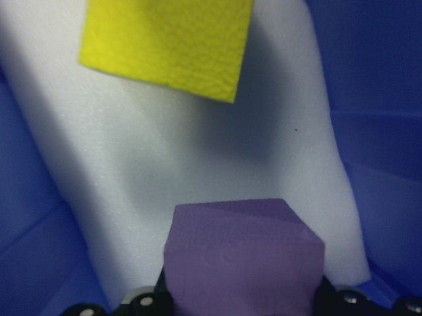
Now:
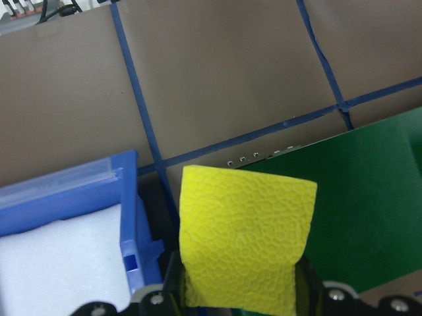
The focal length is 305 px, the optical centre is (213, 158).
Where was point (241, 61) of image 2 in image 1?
out of view
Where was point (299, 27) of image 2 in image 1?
out of view
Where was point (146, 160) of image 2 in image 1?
out of view
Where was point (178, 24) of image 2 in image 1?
out of view
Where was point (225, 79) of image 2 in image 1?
out of view
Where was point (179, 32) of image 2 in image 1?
out of view
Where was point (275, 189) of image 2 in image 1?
moved
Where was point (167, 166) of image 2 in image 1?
out of view
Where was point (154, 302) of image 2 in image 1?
on the gripper
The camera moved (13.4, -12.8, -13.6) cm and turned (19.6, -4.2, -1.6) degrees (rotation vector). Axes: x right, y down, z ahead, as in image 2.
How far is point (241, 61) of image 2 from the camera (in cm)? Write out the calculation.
Match in image 1: out of view, so can't triangulate
Depth ≈ 39.0 cm
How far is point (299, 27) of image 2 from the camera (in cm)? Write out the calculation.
Match in image 1: out of view, so can't triangulate
Depth ≈ 40.0 cm
